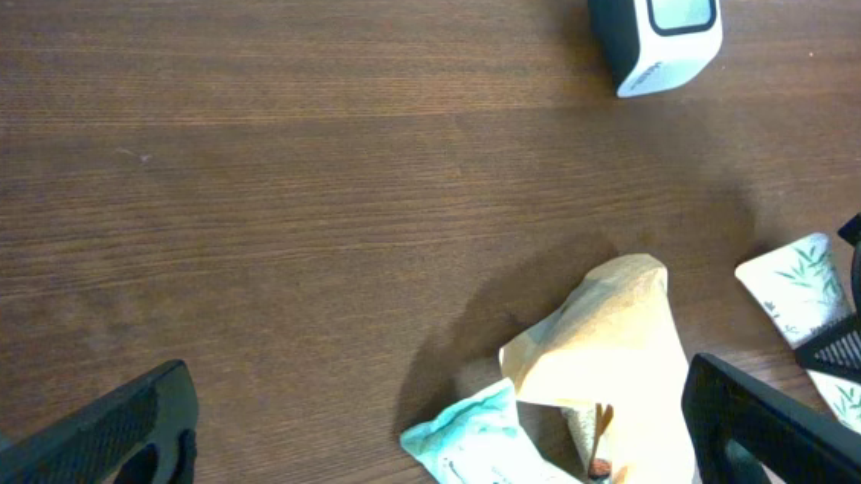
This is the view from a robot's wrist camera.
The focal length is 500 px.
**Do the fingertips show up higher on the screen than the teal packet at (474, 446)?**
yes

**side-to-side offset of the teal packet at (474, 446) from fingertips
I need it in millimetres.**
20 millimetres to the right

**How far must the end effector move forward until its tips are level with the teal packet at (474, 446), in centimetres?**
13.9 centimetres

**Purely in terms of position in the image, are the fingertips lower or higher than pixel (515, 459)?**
higher

